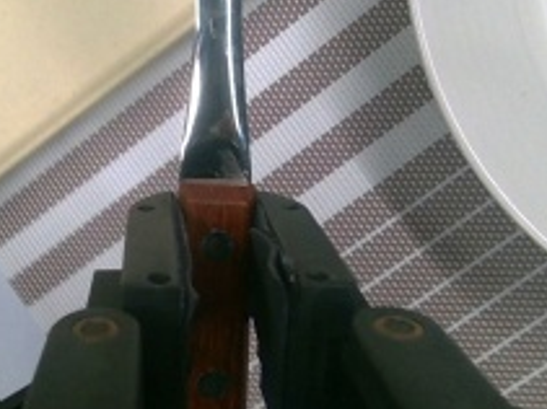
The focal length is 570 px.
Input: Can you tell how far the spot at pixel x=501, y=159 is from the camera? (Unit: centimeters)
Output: 15.7 centimeters
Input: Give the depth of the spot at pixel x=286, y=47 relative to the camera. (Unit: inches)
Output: 7.2 inches
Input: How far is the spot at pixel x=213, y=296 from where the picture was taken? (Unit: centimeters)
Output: 9.6 centimeters
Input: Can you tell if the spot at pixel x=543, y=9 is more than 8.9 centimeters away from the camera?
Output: yes
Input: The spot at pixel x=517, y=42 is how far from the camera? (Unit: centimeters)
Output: 16.2 centimeters
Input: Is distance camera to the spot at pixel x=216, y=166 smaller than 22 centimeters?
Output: yes
